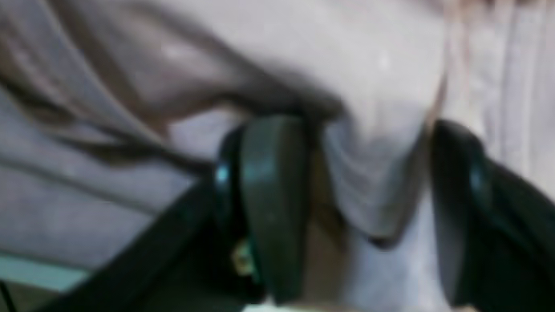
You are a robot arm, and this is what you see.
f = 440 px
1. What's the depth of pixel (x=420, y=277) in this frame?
roughly 10.7 cm
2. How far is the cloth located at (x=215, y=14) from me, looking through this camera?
roughly 9.7 cm
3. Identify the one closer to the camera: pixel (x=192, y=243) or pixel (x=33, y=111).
pixel (x=192, y=243)
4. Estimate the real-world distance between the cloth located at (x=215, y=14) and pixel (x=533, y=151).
roughly 8.9 cm
